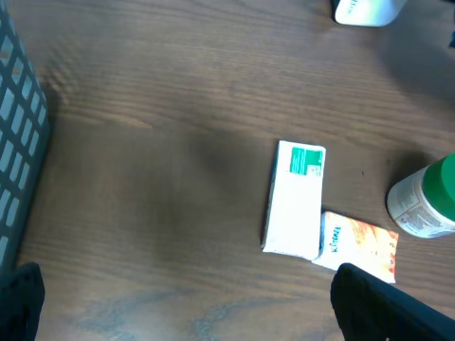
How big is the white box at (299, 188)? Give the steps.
Actual size ≈ 12.1 cm
Edges: (289, 254), (306, 145)
Size in the image = sqrt((306 - 289)^2 + (254 - 145)^2) = 110 px
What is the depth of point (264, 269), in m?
0.314
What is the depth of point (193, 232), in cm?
32.8
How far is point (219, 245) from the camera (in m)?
0.322
